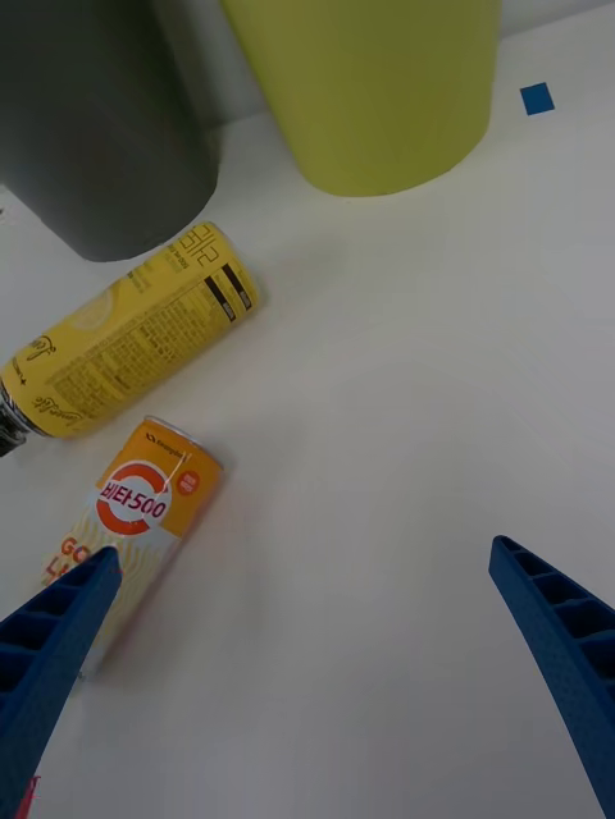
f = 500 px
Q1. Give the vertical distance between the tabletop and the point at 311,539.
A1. Its height is 0.0cm.

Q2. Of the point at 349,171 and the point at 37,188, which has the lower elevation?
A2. It's the point at 349,171.

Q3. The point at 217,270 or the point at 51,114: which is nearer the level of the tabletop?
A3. It's the point at 217,270.

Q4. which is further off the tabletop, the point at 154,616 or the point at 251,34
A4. It's the point at 251,34.

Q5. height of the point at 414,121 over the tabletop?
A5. It's 5.2cm up.

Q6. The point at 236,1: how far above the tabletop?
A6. It's 13.9cm up.

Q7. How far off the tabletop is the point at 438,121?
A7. Its height is 4.4cm.

